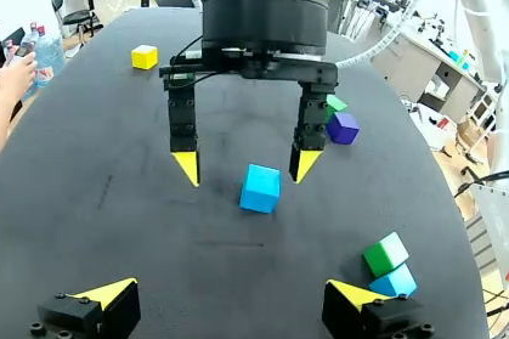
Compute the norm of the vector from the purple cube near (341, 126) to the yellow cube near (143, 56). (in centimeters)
30.7
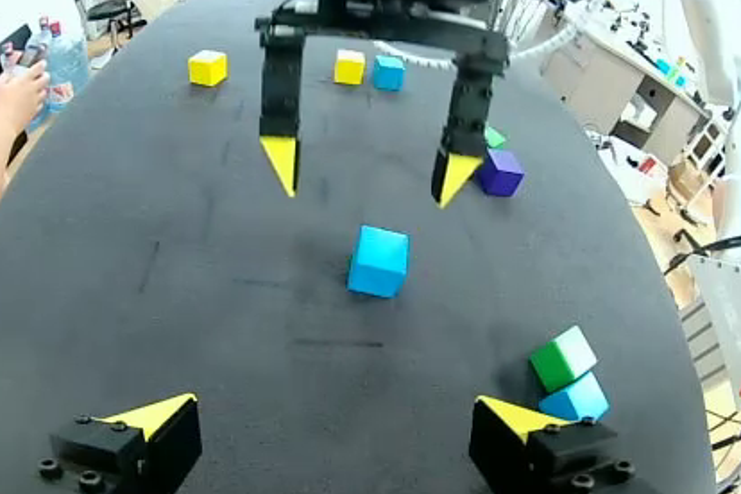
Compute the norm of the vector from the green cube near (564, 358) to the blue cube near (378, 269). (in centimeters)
13.3
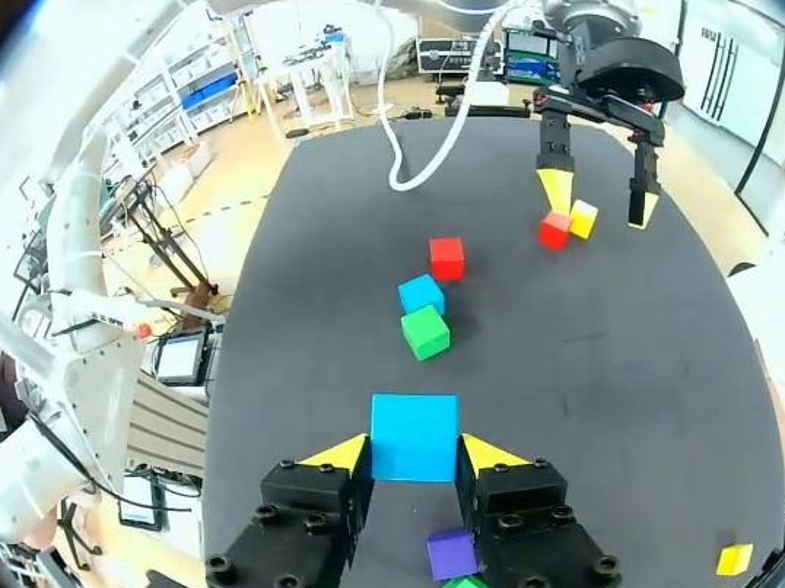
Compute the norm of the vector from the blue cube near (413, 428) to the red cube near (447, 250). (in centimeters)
21.7
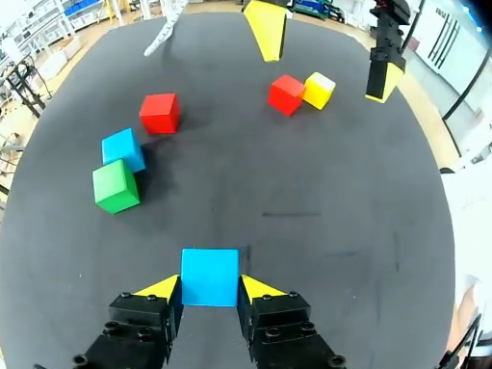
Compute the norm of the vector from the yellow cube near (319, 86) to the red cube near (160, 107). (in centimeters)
17.4
